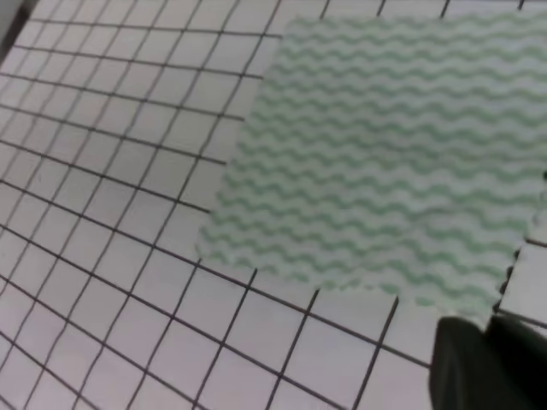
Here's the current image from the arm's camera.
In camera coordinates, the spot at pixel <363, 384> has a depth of 297 millimeters.
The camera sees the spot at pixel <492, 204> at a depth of 298 millimeters.
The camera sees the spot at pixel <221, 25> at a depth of 447 millimeters.
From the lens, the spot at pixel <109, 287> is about 395 millimeters away.
